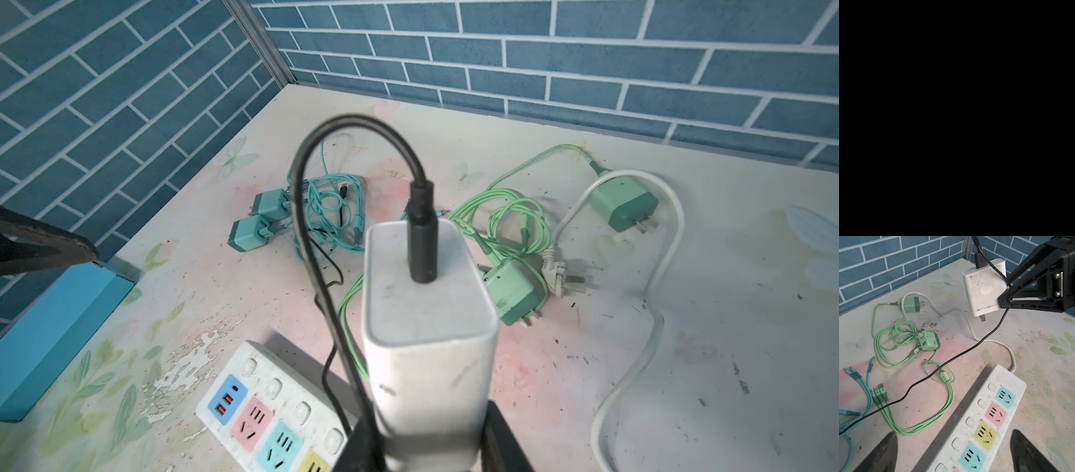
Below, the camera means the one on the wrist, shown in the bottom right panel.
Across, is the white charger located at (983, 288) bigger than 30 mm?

Yes

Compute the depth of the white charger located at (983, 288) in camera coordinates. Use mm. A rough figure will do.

Approx. 200 mm

